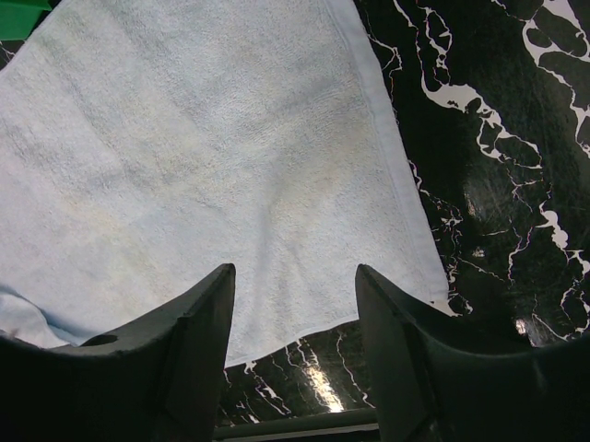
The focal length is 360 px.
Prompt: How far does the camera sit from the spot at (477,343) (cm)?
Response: About 6.9 cm

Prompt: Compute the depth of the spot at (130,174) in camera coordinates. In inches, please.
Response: About 12.1 in

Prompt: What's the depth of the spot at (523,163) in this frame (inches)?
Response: About 8.6 in

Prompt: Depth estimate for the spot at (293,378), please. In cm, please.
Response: About 35.6 cm

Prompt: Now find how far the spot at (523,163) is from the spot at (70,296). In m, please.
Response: About 0.452 m

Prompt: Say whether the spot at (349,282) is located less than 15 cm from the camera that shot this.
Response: Nope

